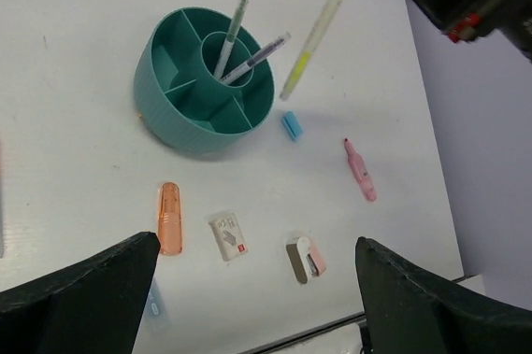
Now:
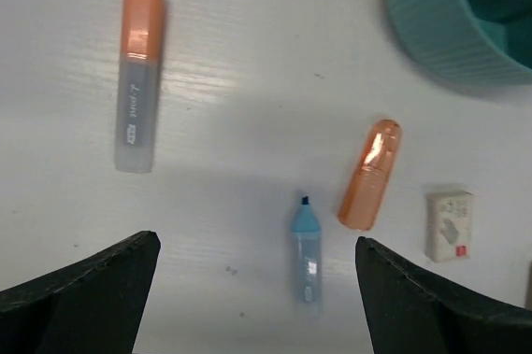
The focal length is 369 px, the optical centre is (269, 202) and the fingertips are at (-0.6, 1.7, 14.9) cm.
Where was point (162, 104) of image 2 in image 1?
[5, 205]
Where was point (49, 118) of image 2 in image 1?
out of view
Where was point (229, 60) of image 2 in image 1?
[51, 169]
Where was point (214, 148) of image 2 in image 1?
[54, 226]
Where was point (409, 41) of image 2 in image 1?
[164, 138]
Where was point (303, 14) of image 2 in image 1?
[95, 134]
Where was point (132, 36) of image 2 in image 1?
out of view
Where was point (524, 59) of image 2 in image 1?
[224, 131]
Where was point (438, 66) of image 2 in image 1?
[185, 147]
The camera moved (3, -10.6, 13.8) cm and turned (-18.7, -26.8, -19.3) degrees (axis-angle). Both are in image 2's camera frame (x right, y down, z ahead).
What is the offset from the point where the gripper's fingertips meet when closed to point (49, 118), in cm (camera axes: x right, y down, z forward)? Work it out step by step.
Same point in image 1: out of view, so can't triangulate
Estimated depth ≈ 24.9 cm
Right of the camera ≈ -15.1 cm
Down from the camera ≈ -5.8 cm
From the fingertips = (right, down, depth) - fingertips = (-15.1, -5.8, 24.9) - (-0.6, 1.7, 14.9) = (-14.5, -7.5, 10.0) cm
Between the fingers? no
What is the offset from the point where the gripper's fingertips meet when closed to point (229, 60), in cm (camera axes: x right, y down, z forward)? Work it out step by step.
Same point in image 1: (51, 169)
Lens distortion: small
Without the rotation = (51, 169) rotated by (18.7, 26.8, 19.3) degrees = (273, 11)
Shift in y = 11 - 60 = -49 px
Pixels from centre = 11 - 202 = -191 px
Depth = (focal length · move down - pixels from centre · move ahead) / shift = (369 · (-10.6) - (-191) · 13.8) / (-49) = (-3911.4 - (-2635.8)) / (-49) = -1275.6 / (-49) = 26.0 cm
Right of the camera = (x - centre x) · depth / focal length = (229 - 269) · 26.0 / 369 = -2.8 cm
Down from the camera = (y - centre y) · depth / focal length = (60 - 202) · 26.0 / 369 = -10.0 cm
From the fingertips = (right, down, depth) - fingertips = (-2.8, -10.0, 26.0) - (-0.6, 1.7, 14.9) = (-2.2, -11.7, 11.1) cm
Between the fingers? no
